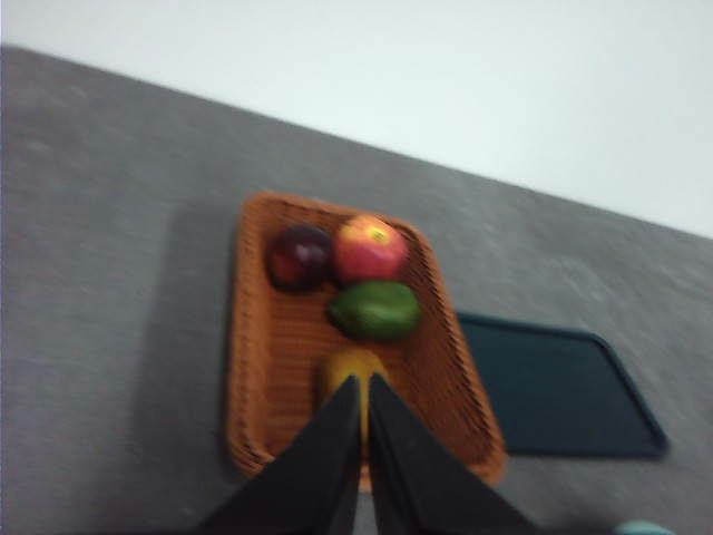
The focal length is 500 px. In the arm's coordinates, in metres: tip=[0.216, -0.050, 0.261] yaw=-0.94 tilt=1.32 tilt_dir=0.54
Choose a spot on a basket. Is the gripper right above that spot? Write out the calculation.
Basket: pixel (283, 333)
Where the gripper would land: below the image
Offset right in the image ≈ 0.001 m
Offset up in the image ≈ 0.239 m
Image right, in the arm's axes = (cos(yaw), sin(yaw)) = (cos(-0.94), sin(-0.94)) = (0.590, -0.808)
Image up, in the arm's axes = (-sin(yaw), cos(yaw)) = (0.808, 0.590)
Move = offset right · image right + offset up · image up = 0.001 · (0.590, -0.808) + 0.239 · (0.808, 0.590) = (0.194, 0.140) m
Target = tip + move = (0.216, -0.050) + (0.194, 0.140) = (0.410, 0.090) m
Length of the move = √(0.194² + 0.140²) = 0.239 m
Lined up (within 0.02 m)? 0.239 ≥ 0.02, so no
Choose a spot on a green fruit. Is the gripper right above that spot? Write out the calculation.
Green fruit: pixel (374, 309)
Where the gripper would land: below the image
Offset right in the image ≈ 0.069 m
Offset up in the image ≈ 0.249 m
Image right, in the arm's axes = (cos(yaw), sin(yaw)) = (cos(-0.94), sin(-0.94)) = (0.590, -0.808)
Image up, in the arm's axes = (-sin(yaw), cos(yaw)) = (0.808, 0.590)
Move = offset right · image right + offset up · image up = 0.069 · (0.590, -0.808) + 0.249 · (0.808, 0.590) = (0.242, 0.091) m
Target = tip + move = (0.216, -0.050) + (0.242, 0.091) = (0.458, 0.041) m
Length of the move = √(0.242² + 0.091²) = 0.259 m
Lined up (within 0.02 m)? 0.259 ≥ 0.02, so no
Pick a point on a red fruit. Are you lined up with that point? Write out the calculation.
Red fruit: pixel (301, 253)
Where the gripper would land: below the image
Offset right in the image ≈ -0.003 m
Offset up in the image ≈ 0.286 m
Image right, in the arm's axes = (cos(yaw), sin(yaw)) = (cos(-0.94), sin(-0.94)) = (0.590, -0.808)
Image up, in the arm's axes = (-sin(yaw), cos(yaw)) = (0.808, 0.590)
Move = offset right · image right + offset up · image up = -0.003 · (0.590, -0.808) + 0.286 · (0.808, 0.590) = (0.229, 0.171) m
Target = tip + move = (0.216, -0.050) + (0.229, 0.171) = (0.445, 0.121) m
Length of the move = √(0.229² + 0.171²) = 0.286 m
Lined up (within 0.02 m)? 0.286 ≥ 0.02, so no
